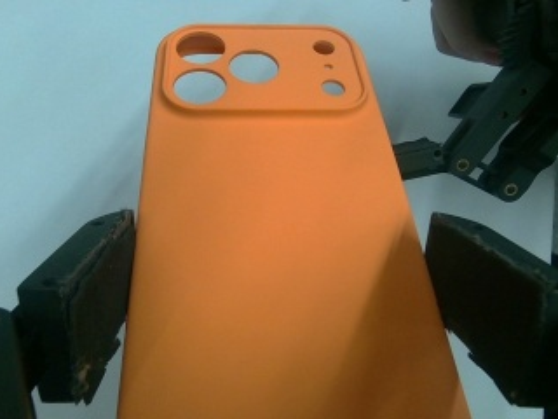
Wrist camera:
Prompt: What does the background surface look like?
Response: It is a plain, pale bluish-white surface.

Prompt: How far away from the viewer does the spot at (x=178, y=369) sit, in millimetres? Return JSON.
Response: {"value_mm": 78}

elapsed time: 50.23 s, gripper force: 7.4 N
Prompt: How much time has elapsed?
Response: The elapsed time is 50.23 s.

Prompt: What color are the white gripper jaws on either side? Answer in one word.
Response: Black

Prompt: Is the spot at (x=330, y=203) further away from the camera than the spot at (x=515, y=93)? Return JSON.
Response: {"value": false}

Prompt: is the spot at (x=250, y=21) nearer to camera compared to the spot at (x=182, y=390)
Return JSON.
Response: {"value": false}

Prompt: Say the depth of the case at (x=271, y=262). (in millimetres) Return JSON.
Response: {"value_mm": 92}

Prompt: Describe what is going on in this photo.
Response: An orange phone case with cutouts for the cameras is positioned between two dark gripper jaws. Another dark mechanical part reaches in from the right side. Everything is seen against a pale, plain background.

